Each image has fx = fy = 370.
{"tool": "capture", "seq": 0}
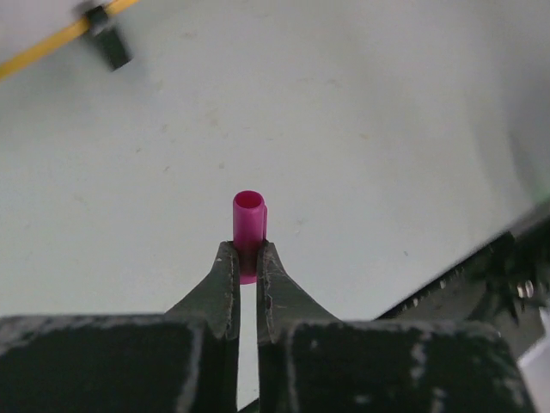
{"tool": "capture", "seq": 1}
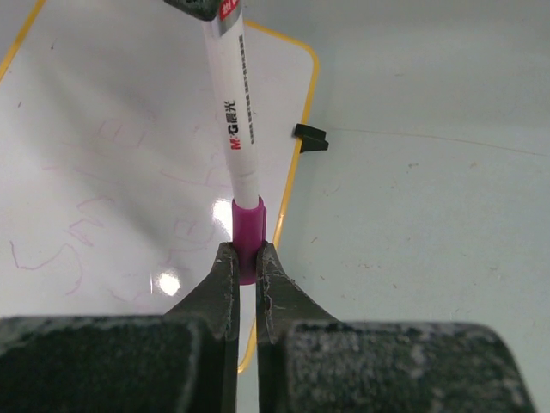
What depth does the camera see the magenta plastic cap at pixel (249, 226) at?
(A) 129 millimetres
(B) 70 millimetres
(A) 129 millimetres
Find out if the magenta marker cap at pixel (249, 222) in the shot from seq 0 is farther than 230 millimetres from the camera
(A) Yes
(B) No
(B) No
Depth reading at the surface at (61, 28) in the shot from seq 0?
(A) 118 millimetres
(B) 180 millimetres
(B) 180 millimetres
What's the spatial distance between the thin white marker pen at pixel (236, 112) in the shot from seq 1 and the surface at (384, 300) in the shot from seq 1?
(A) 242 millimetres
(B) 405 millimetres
(A) 242 millimetres
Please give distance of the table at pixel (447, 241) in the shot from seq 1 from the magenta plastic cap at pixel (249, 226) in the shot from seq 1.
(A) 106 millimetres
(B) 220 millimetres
(B) 220 millimetres
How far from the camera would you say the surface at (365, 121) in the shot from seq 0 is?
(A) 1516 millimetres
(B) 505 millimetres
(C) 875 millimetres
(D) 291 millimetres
(D) 291 millimetres
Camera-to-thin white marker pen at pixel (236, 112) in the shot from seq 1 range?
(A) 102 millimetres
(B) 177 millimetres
(A) 102 millimetres
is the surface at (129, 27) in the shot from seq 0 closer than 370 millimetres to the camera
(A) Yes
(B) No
(A) Yes
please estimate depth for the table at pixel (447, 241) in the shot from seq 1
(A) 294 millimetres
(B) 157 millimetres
(A) 294 millimetres
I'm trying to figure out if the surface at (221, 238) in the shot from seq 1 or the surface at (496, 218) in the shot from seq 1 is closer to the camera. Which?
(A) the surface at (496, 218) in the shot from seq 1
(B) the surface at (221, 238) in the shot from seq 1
(A) the surface at (496, 218) in the shot from seq 1
